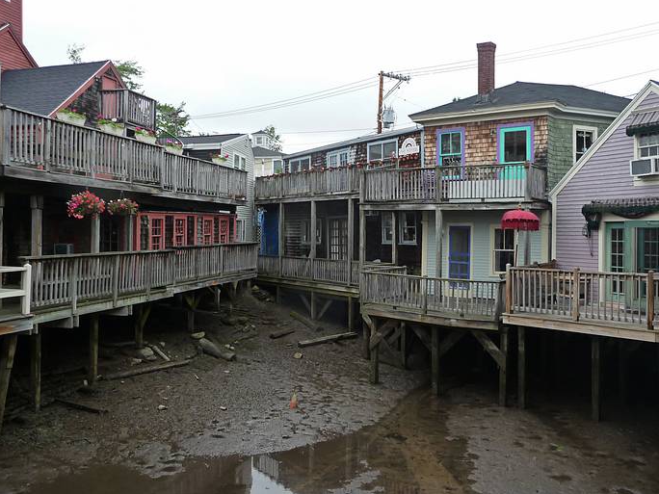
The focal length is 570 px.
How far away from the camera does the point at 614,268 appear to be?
15.9 m

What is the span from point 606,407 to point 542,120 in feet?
29.1

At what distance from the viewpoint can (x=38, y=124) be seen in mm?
12092

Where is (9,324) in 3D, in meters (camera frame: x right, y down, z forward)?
(-5.83, 1.40, 10.43)

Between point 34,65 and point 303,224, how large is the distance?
1312cm

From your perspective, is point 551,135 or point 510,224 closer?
point 510,224

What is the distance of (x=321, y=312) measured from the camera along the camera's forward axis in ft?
73.6

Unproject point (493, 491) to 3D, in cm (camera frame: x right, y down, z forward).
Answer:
(308, 458, 1070)

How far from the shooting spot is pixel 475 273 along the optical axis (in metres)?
19.3

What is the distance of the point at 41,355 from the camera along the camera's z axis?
14334mm

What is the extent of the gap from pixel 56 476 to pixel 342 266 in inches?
510

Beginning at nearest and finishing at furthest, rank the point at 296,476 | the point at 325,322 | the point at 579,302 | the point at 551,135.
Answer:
the point at 296,476 → the point at 579,302 → the point at 551,135 → the point at 325,322

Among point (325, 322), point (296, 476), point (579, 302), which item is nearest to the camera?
point (296, 476)

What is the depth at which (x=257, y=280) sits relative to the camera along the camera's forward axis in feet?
80.6

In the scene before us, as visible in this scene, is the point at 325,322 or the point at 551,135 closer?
the point at 551,135

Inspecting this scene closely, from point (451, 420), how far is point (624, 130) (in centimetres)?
933

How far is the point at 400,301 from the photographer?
1650cm

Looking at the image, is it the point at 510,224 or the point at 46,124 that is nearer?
the point at 46,124

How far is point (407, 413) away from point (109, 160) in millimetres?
10053

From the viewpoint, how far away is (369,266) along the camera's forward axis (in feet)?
63.6

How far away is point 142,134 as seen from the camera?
16.3 m

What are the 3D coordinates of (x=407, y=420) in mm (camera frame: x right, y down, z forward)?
(1960, 4372, 14396)

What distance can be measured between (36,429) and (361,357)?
1028 cm
